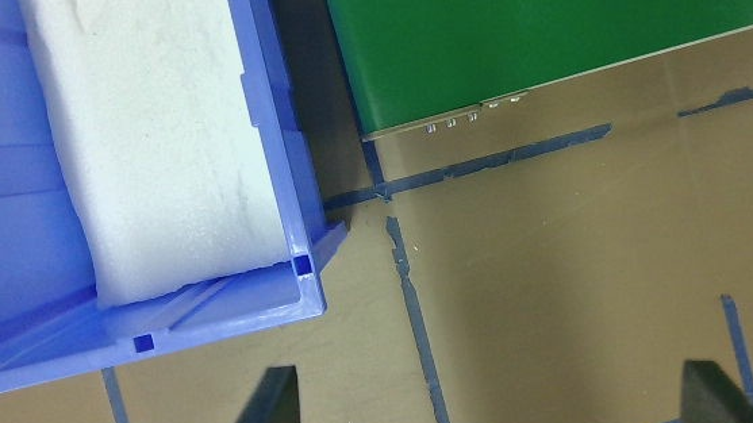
Is the blue bin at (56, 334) on the left or right of the gripper as seen in the photo?
Answer: left
find the forward offset of the blue bin from the fingertips along the gripper's pointing direction
[inches] Number only.
Answer: 9.2
